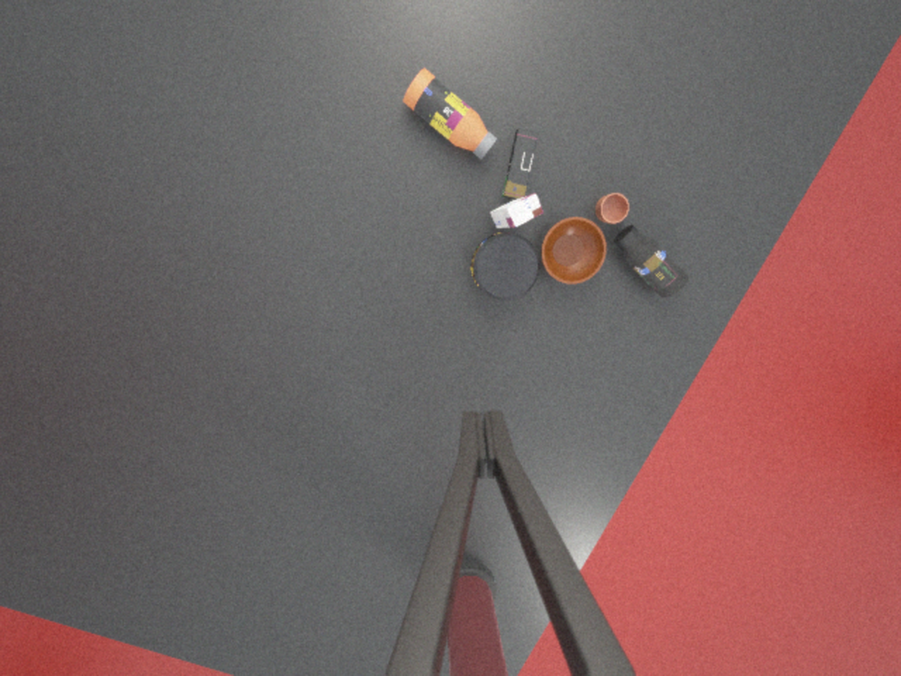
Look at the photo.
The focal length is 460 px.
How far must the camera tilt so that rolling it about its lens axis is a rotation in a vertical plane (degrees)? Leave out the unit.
76
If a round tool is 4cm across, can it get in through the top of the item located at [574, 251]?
yes
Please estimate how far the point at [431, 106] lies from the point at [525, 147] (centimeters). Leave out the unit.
12
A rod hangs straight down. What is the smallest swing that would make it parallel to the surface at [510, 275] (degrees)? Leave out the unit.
90
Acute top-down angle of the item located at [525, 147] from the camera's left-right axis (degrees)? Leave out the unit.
79
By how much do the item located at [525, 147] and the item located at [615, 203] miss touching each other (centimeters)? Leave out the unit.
10
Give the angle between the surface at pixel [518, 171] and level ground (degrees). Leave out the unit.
1
